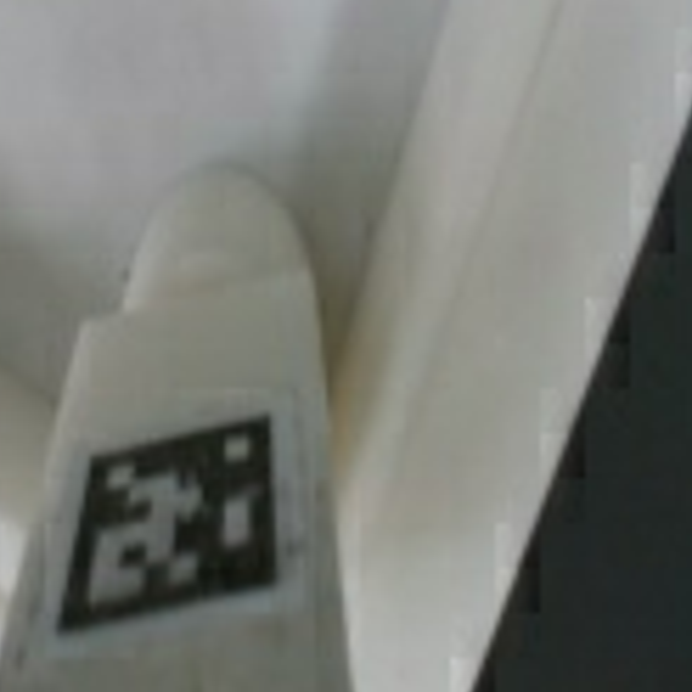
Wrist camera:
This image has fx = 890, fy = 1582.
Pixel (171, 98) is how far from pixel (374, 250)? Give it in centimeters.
They're about 3.5 centimeters apart.
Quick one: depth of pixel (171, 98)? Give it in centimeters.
Looks like 13.8 centimeters.
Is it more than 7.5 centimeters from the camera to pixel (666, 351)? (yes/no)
Yes.
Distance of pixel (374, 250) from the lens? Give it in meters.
About 0.144 meters from the camera.
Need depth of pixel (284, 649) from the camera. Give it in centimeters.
Approximately 7.1 centimeters.
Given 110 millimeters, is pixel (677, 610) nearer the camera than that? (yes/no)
No.
